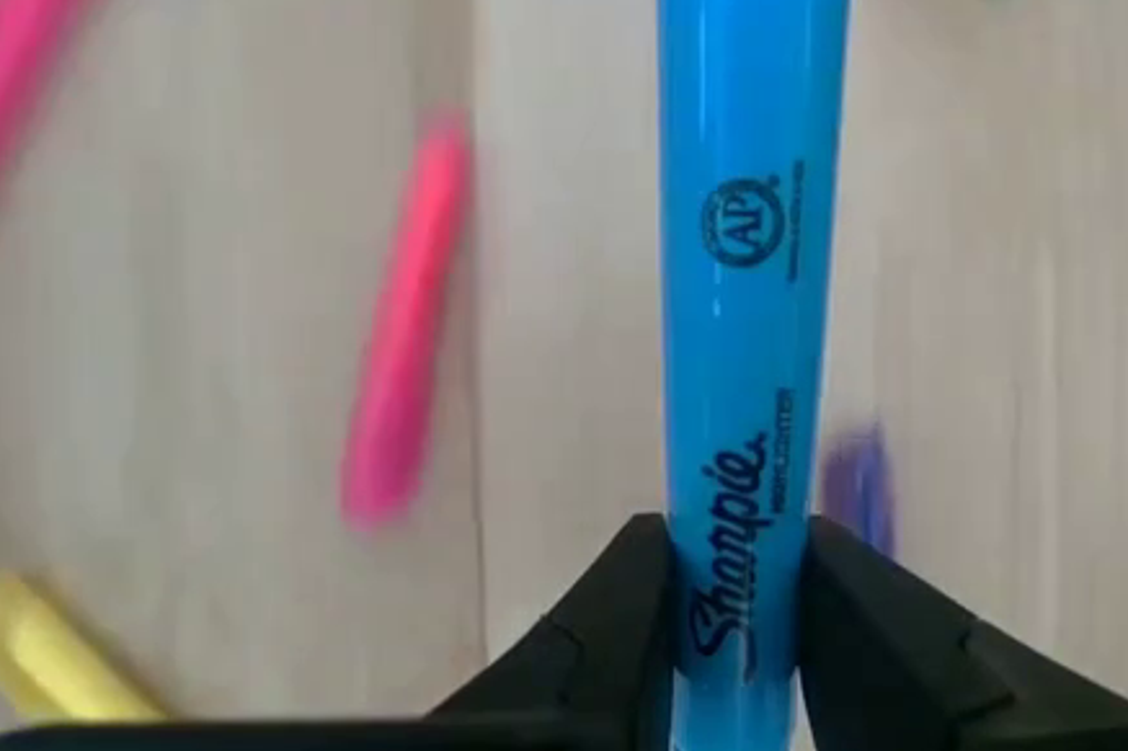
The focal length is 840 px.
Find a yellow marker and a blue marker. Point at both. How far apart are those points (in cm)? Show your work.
Yellow marker: pixel (50, 659), depth ≈ 17.1 cm
Blue marker: pixel (749, 280), depth ≈ 7.8 cm
Difference across the image ≈ 14.9 cm
Depth difference = 17.1 − 7.8 = 9.3 cm
Total distance = √(difference across the image² + depth difference²) = √(14.9² + 9.3²) = 17.6 cm
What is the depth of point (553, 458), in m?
0.190
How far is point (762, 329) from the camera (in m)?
0.080
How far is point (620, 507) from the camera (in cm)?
19.3
